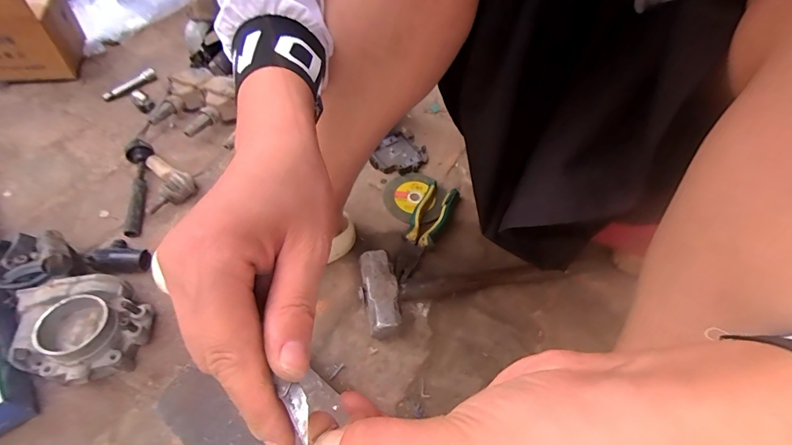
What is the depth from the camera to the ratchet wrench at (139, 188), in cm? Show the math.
Edges: (139, 139), (137, 237)
Actual size across the line of sight ~ 15.1 cm
Size in the image = sqrt((139 - 137)**2 + (237 - 139)**2) = 98 px
Focal length ~ 380 px
Depth = focal length * actual size / size in the image = 380 * 15.1 / 98 = 58.6 cm
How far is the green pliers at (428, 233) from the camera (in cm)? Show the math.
Edges: (458, 190), (396, 276)
Actual size across the line of sight ~ 16.0 cm
Size in the image = sqrt((458 - 396)**2 + (276 - 190)**2) = 106 px
Depth = focal length * actual size / size in the image = 380 * 16.0 / 106 = 57.4 cm
